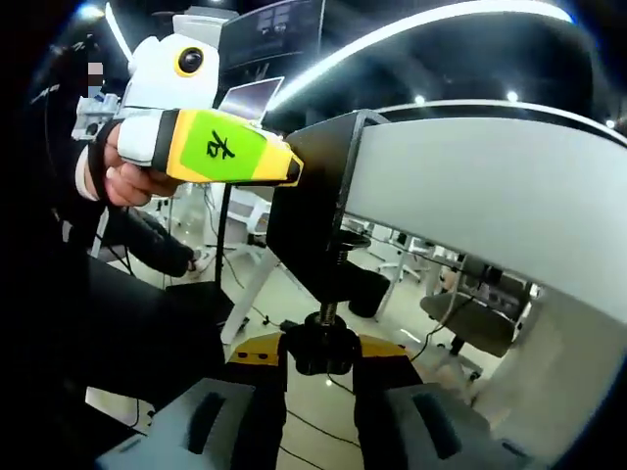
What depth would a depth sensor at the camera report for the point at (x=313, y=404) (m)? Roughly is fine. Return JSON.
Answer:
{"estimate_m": 0.59}
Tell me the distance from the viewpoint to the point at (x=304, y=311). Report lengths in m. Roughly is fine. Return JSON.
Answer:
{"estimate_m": 1.27}
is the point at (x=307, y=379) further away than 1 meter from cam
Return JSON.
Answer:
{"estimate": false}
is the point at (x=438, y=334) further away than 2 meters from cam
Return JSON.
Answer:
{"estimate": false}
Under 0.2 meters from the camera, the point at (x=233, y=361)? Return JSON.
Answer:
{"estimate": true}
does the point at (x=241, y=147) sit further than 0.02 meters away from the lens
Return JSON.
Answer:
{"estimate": true}
